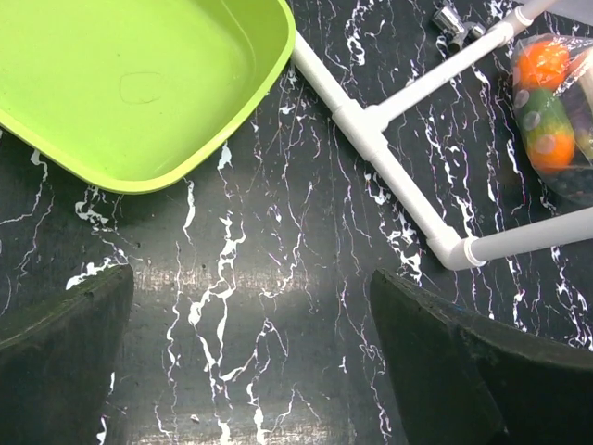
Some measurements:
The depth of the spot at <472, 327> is 3.6 inches.
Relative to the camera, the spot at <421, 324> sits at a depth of 4.3 inches.
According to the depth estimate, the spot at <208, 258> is 15.0 inches from the camera.
